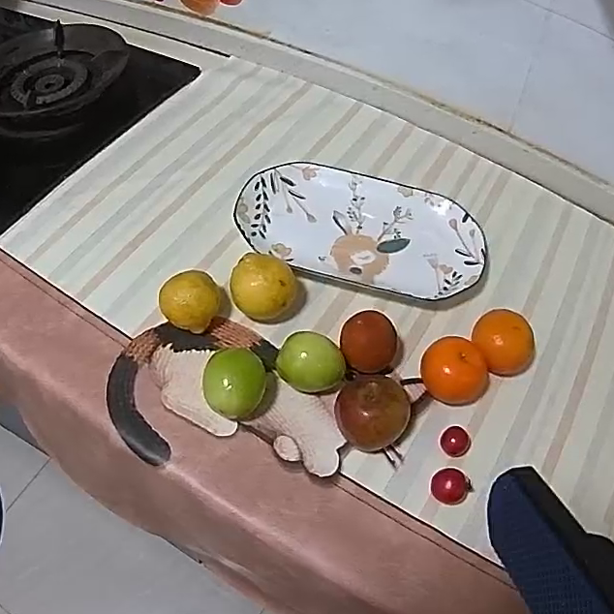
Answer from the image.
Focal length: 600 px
The physical width of the green apple seen at (311, 363) comes out to 60 mm.
The Euclidean distance from the green apple seen at (311, 363) to the oval floral plate seen at (337, 223) measures 205 mm.
Physically, the oval floral plate seen at (337, 223) is about 281 mm in length.
The real-world width of the yellow lemon seen at (187, 297) is close to 57 mm.
In this photo, of the oval floral plate seen at (337, 223) and the yellow lemon seen at (187, 297), the one closer to the camera is the yellow lemon.
The estimated depth of the green apple seen at (311, 363) from the camera is 511 mm.
